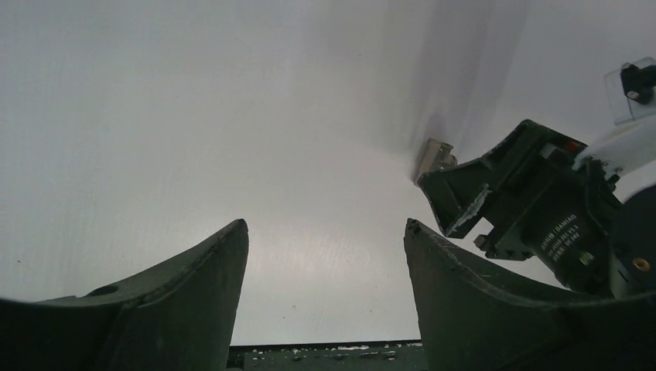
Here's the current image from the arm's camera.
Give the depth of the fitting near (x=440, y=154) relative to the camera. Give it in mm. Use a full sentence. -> Relative to the camera, the fitting near (x=440, y=154) sits at a depth of 337 mm.
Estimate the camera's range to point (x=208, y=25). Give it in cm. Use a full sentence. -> In this image, the depth of point (x=208, y=25) is roughly 25.5 cm.
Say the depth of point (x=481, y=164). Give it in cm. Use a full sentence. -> From where the picture was taken, point (x=481, y=164) is about 24.3 cm away.
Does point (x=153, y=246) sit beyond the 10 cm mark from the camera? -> Yep
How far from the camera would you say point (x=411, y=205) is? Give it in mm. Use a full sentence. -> Point (x=411, y=205) sits 358 mm from the camera.
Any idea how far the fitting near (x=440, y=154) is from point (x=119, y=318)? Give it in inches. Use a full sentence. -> Measured point to point, the fitting near (x=440, y=154) and point (x=119, y=318) are 12.7 in apart.
